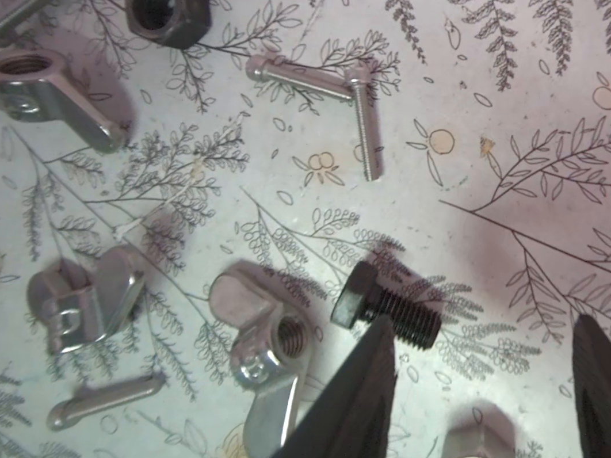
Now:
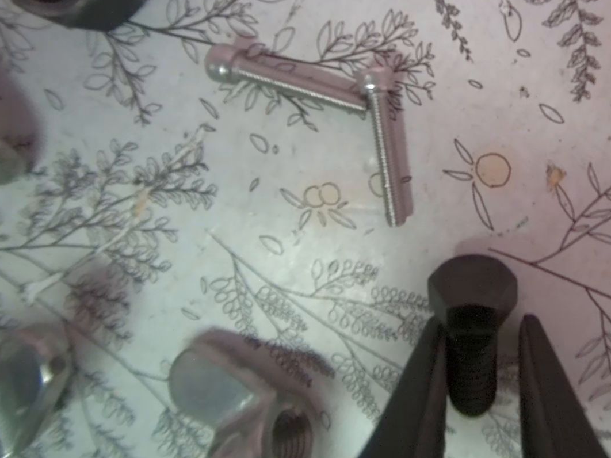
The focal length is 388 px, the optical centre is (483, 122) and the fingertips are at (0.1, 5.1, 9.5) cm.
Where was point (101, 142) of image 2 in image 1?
[174, 125]
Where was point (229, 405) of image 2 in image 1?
[249, 311]
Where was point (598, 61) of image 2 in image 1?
[515, 61]
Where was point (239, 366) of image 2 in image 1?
[257, 286]
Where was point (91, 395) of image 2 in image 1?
[154, 310]
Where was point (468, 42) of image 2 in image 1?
[423, 51]
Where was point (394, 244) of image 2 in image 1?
[371, 197]
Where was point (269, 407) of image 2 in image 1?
[277, 311]
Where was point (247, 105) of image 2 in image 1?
[272, 97]
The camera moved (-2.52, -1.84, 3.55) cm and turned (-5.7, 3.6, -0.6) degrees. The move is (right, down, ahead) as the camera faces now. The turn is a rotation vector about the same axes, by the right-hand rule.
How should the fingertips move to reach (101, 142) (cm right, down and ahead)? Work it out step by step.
Same point in image 1: (174, 125)
Lens distortion: small
Corrected for the turn = (174, 125) rotated by (5.7, -3.6, 0.6) degrees = (131, 82)
Disparity in y = 82 - 142 = -60 px
Pixels from centre = 82 - 122 = -40 px
Depth = (focal length × move down - pixels from centre × move ahead) / disparity = (388 × (-1.84) - (-40) × 3.55) / (-60) = (-713.92 - (-142)) / (-60) = -571.92 / (-60) = 9.5 cm
Right of the camera = (x - centre x) × depth / focal length = (101 - 483) × 9.5 / 388 = -9.4 cm
Down from the camera = (y - centre y) × depth / focal length = (142 - 122) × 9.5 / 388 = 0.5 cm
Offset = (right, down, depth) - fingertips = (-9.4, 0.5, 9.5) - (0.1, 5.1, 9.5) = (-9.5, -4.6, 0.0) cm
Between the fingers? no
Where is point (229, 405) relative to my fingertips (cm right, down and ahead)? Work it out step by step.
Same point in image 1: (249, 311)
Lens distortion: small
Corrected for the turn = (249, 311) rotated by (5.7, -3.6, 0.6) degrees = (224, 269)
Disparity in y = 269 - 405 = -136 px
Pixels from centre = 269 - 122 = 147 px
Depth = (focal length × move down - pixels from centre × move ahead) / disparity = (388 × (-1.84) - 147 × 3.55) / (-136) = (-713.92 - 521.85) / (-136) = -1235.77 / (-136) = 9.1 cm
Right of the camera ≈ -6.0 cm
Down from the camera ≈ 6.2 cm
Offset = (right, down, depth) - fingertips = (-6.0, 6.2, 9.1) - (0.1, 5.1, 9.5) = (-6.1, 1.1, -0.4) cm
Between the fingers? no
